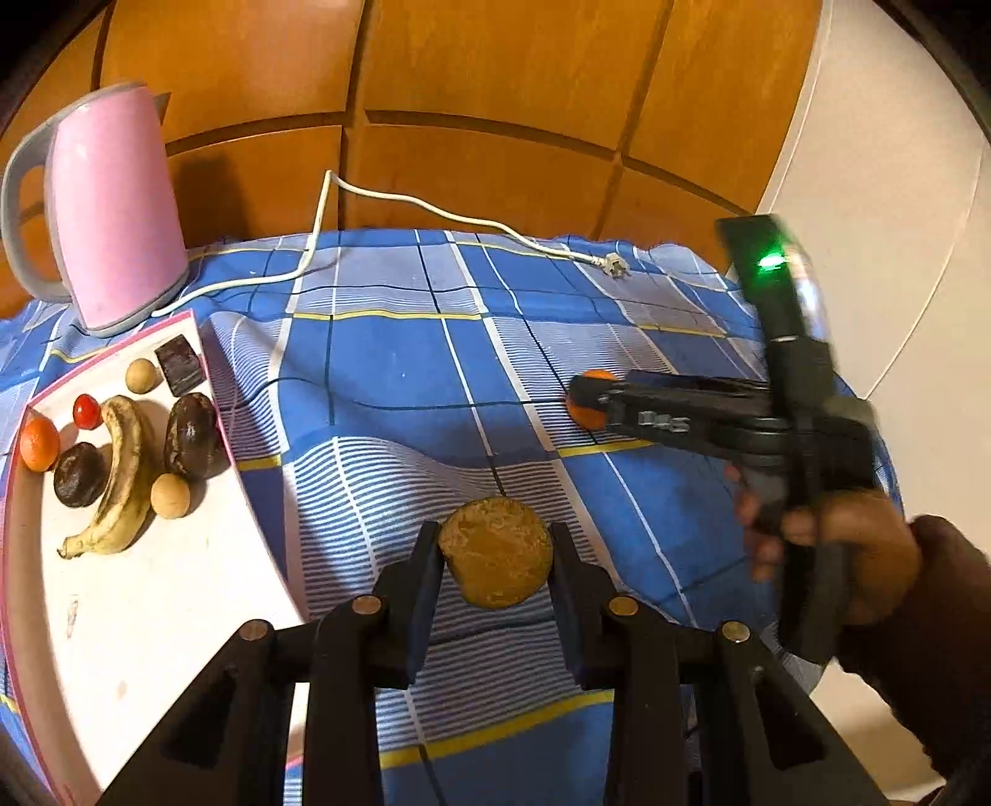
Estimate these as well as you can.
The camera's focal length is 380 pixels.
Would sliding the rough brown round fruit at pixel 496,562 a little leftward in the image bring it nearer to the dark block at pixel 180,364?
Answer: yes
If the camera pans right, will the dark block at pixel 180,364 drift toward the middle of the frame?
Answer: no
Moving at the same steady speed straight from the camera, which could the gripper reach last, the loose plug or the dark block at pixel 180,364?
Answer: the loose plug
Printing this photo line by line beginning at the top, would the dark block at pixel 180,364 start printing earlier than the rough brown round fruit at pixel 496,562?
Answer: yes
